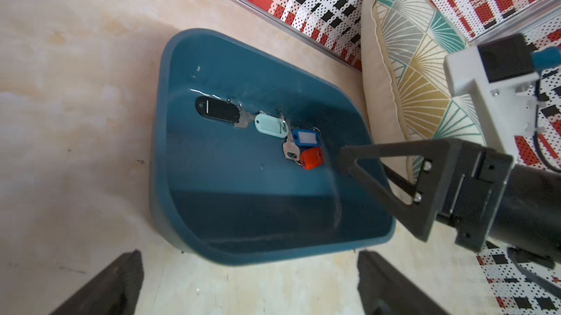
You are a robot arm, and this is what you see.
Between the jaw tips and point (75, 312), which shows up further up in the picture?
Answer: The jaw tips are further up in the picture.
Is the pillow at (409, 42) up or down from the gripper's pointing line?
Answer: Move the gripper up.
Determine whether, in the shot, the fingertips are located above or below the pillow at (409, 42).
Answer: The fingertips appear below the pillow at (409, 42) in the shot.
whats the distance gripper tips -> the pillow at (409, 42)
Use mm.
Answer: Around 429 mm, I'd say.
